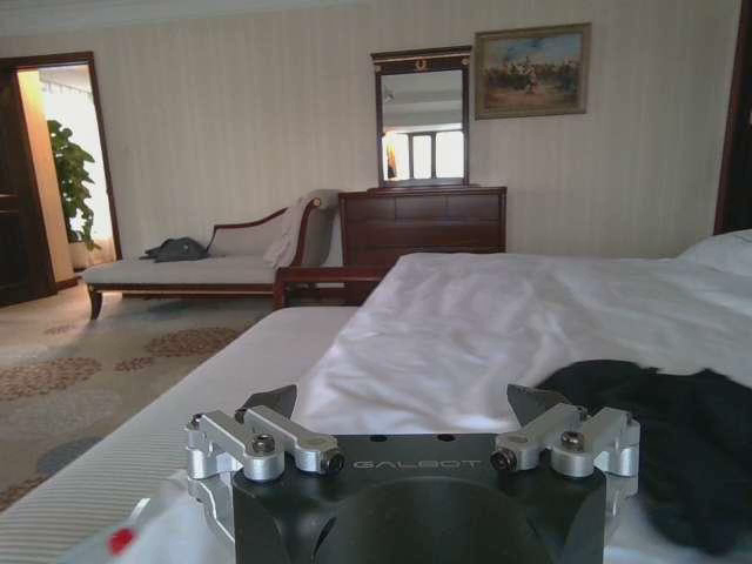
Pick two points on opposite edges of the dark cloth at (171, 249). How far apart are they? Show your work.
Real size ≈ 49.9 cm
Edges: (144, 251), (204, 247)
Size in pixels = sqrt((204 - 144)^2 + (251 - 247)^2) = 60 px
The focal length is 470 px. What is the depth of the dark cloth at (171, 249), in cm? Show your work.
Depth = focal length * real size / size in pixels = 470 * 49.9 / 60 = 390.9 cm
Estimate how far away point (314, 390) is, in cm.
65.4
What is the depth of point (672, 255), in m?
3.401
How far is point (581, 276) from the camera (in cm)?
125.0
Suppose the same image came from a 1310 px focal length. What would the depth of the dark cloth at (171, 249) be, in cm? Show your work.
Depth = focal length * real size / size in pixels = 1310 * 49.9 / 60 = 1089.5 cm
